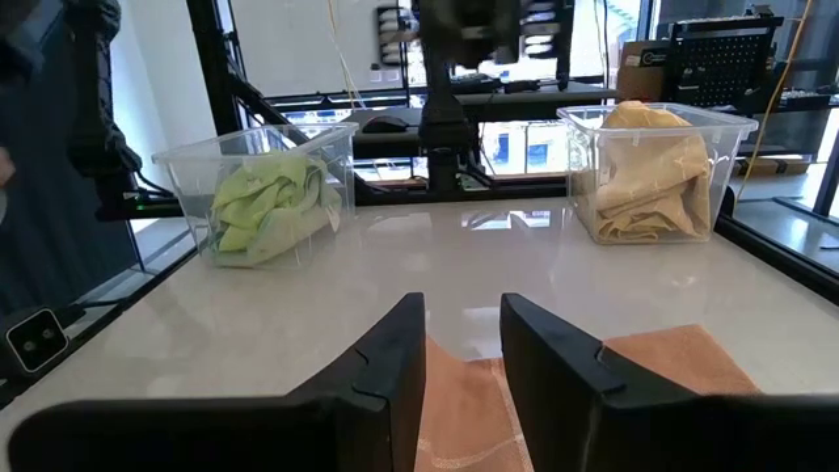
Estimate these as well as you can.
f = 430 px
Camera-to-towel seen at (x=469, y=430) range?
I'd estimate 11.0 inches.
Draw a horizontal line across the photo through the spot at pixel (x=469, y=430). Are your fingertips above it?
Yes.
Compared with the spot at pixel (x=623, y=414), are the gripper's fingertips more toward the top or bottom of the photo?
The gripper's fingertips are closer to the top edge than the spot at pixel (x=623, y=414).
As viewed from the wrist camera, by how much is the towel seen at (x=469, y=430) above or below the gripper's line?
Nudge it 6.3 inches down.
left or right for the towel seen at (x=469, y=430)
Going by the photo, right.
